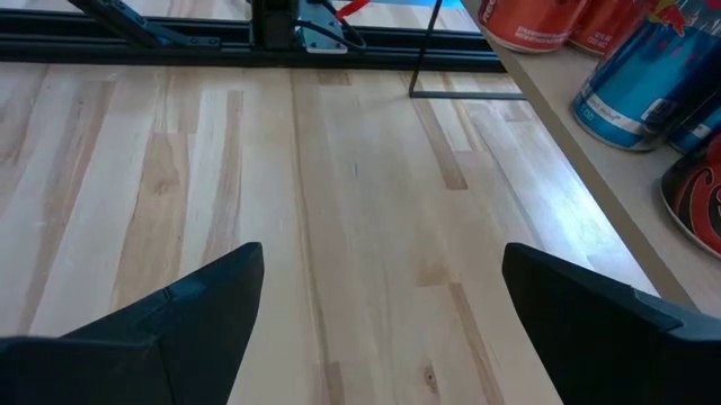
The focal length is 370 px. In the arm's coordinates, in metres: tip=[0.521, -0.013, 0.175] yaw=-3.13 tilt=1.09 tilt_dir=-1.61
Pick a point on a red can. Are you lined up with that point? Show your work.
Red can: at (692, 178)
Where the gripper would land if it went straight down: (345, 401)
Gap right in the picture ≈ 0.139 m
Gap up in the picture ≈ 0.055 m
Picture right, in the arm's axes = (cos(yaw), sin(yaw)) = (cos(-3.13), sin(-3.13)) = (-1.000, -0.012)
Picture up, in the arm's axes = (-sin(yaw), cos(yaw)) = (0.012, -1.000)
Move = gap right × picture right + gap up × picture up = 0.139 × (-1.000, -0.012) + 0.055 × (0.012, -1.000) = (-0.138, -0.057) m
New position = tip + move = (0.521, -0.013) + (-0.138, -0.057) = (0.383, -0.070) m
Length of the move = √((-0.138)² + (-0.057)²) = 0.149 m
Lined up (within 0.02 m)? 0.149 ≥ 0.02, so no
